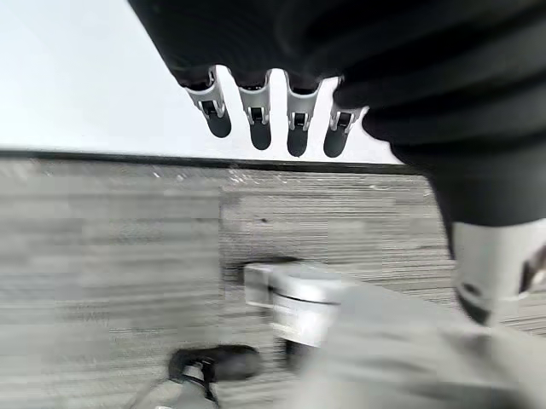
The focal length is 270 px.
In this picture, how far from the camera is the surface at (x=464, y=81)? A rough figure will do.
It's roughly 6 centimeters from the lens.
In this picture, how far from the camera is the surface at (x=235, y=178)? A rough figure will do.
It's roughly 62 centimeters from the lens.
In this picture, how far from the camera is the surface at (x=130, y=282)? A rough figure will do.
It's roughly 54 centimeters from the lens.
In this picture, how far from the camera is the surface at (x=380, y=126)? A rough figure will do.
It's roughly 8 centimeters from the lens.
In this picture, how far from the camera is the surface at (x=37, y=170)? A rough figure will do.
It's roughly 55 centimeters from the lens.
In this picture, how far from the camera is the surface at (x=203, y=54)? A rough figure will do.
It's roughly 7 centimeters from the lens.
